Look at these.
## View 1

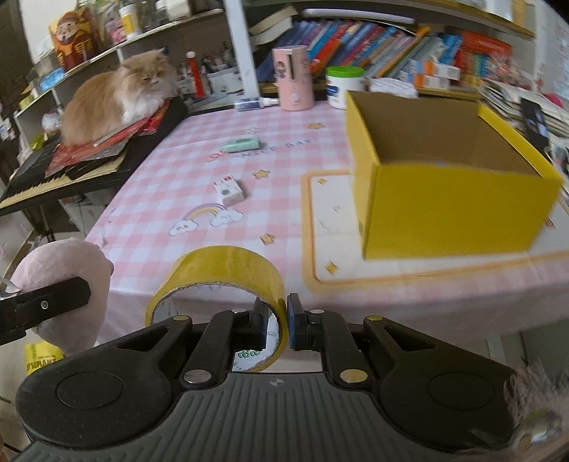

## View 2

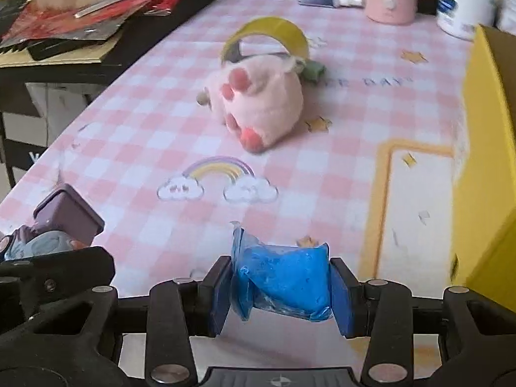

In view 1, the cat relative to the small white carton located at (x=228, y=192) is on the left.
